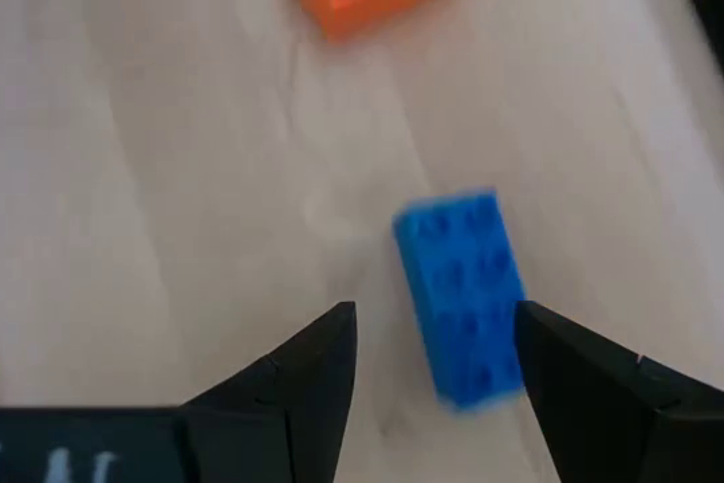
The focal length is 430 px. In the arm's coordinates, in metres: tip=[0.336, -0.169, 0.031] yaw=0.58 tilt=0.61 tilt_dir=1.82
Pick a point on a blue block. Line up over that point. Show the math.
Blue block: at (461, 295)
Going straight down, the gripper lands at: (401, 322)
Error right in the picture ~ 0.014 m
Error up in the picture ~ 0.007 m
Picture right, in the arm's axes = (cos(yaw), sin(yaw)) = (cos(0.58), sin(0.58)) = (0.836, 0.548)
Picture up, in the arm's axes = (-sin(yaw), cos(yaw)) = (-0.548, 0.836)
Move = error right * picture right + error up * picture up = 0.014 * (0.836, 0.548) + 0.007 * (-0.548, 0.836) = (0.008, 0.014) m
Goal = tip + move = (0.336, -0.169) + (0.008, 0.014) = (0.344, -0.155) m
Distance to move = sqrt(0.008**2 + 0.014**2) = 0.016 m
Already lined up (within 0.02 m)? 0.016 < 0.02, so yes
